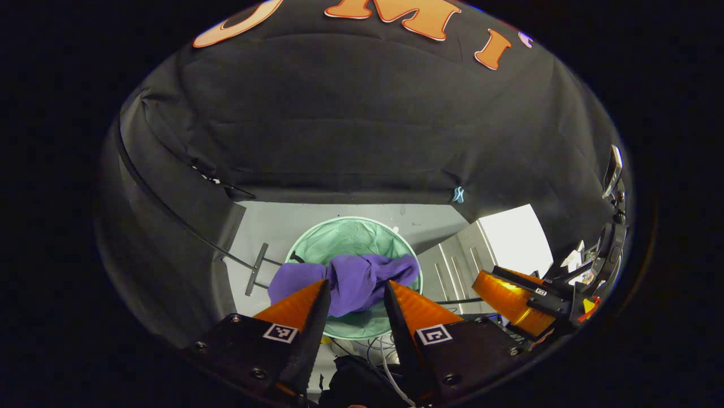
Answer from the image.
Calculate the distance from the hamper at pixel [339, 237] to pixel [304, 113]. Answer: 0.486 m
What distance separates the hamper at pixel [339, 237] from the camera? Answer: 0.546 m
Give me the range from the camera to pixel [365, 148]. Answer: 0.710 m
Estimate depth: pixel [430, 275]. Answer: 0.732 m
which one is more distant pixel [371, 207] or pixel [234, 318] Answer: pixel [371, 207]
Is pixel [304, 113] located more distant from the camera compared to pixel [250, 221]? (Y/N) Answer: N
What's the depth of pixel [358, 120] in this frame? Answer: 0.585 m
Give the 3D distance separating pixel [371, 207] and pixel [365, 148]. Answer: 0.496 m
